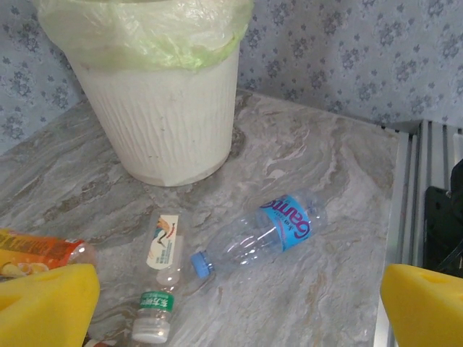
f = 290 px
| fingertip-to-blue label at pixel (286,215) distance | 295 mm |
| the orange-filled bottle at pixel (26,254) depth estimate | 348 mm |
| the orange-filled bottle at pixel (26,254) left/right of gripper | left |
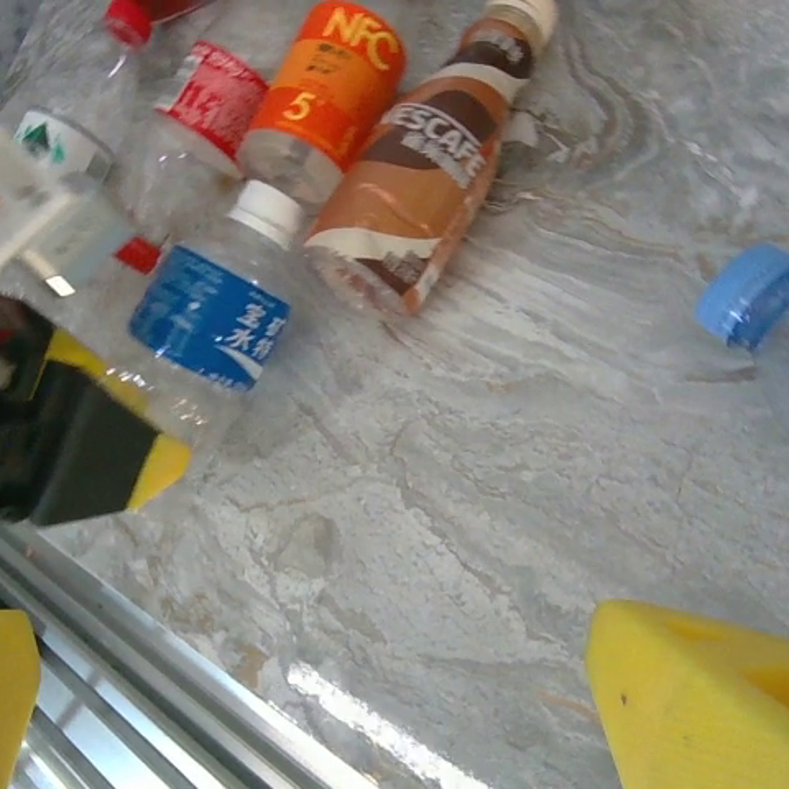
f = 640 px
| fingertip-to-brown bottle at pixel (392,226) distance | 195 mm |
| the blue cap at pixel (760,283) depth estimate | 191 mm |
| the blue cap at pixel (760,283) left/right of gripper | right |
